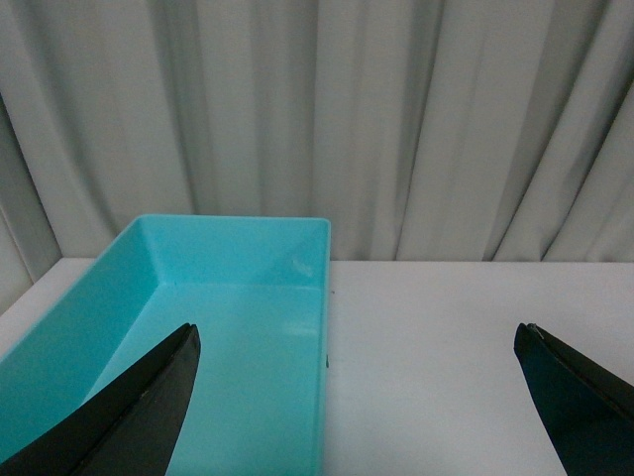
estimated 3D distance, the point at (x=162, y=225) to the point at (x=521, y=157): 46.0 cm
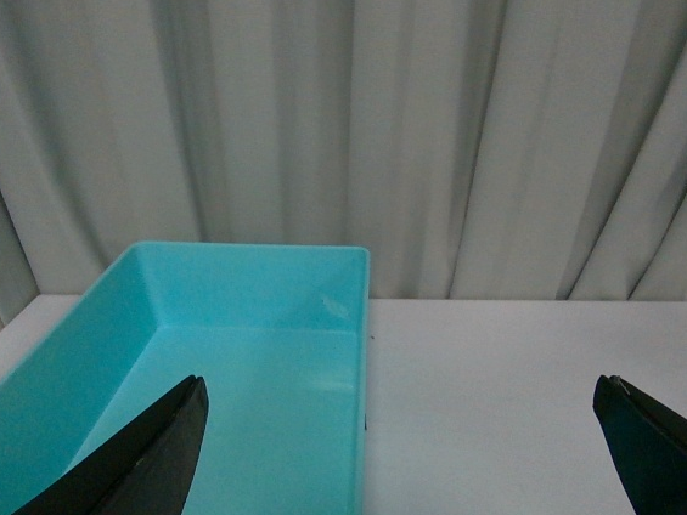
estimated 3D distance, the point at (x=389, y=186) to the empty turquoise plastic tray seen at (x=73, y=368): 33.2 cm
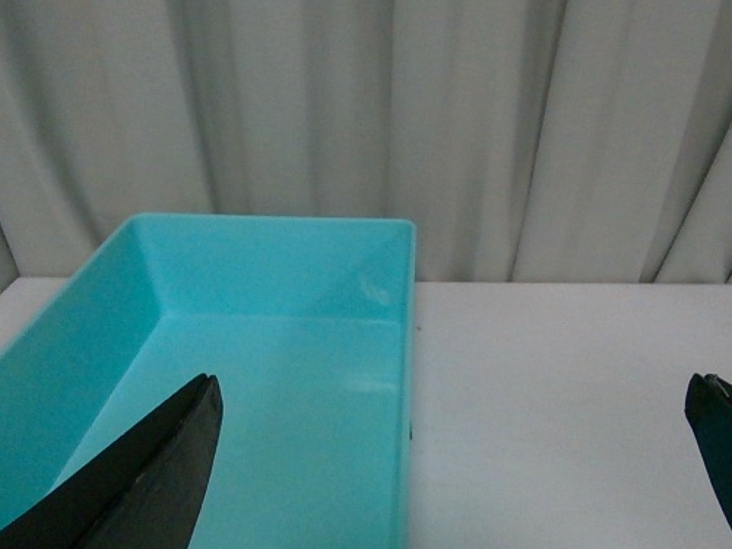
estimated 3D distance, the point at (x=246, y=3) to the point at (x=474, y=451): 36.7 cm
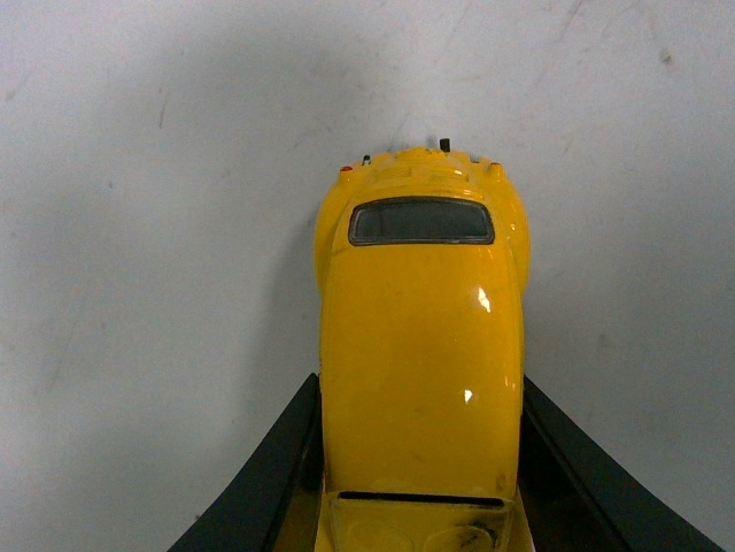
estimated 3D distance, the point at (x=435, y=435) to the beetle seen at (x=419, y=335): 1.6 cm
